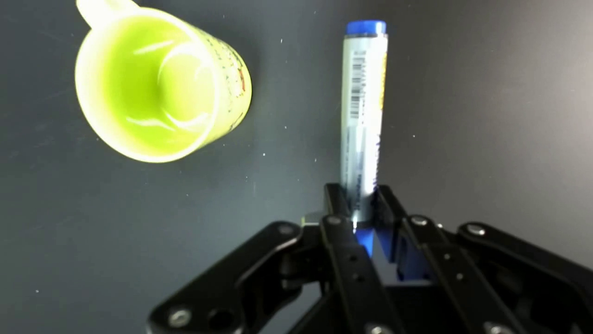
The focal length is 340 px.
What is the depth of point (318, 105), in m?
0.28
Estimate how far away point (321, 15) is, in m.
0.27
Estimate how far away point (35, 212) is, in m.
0.33
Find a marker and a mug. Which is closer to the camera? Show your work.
Marker: at (365, 38), depth ≈ 13.8 cm
Mug: at (163, 80), depth ≈ 28.0 cm
Depths: 13.8 < 28.0
Answer: marker
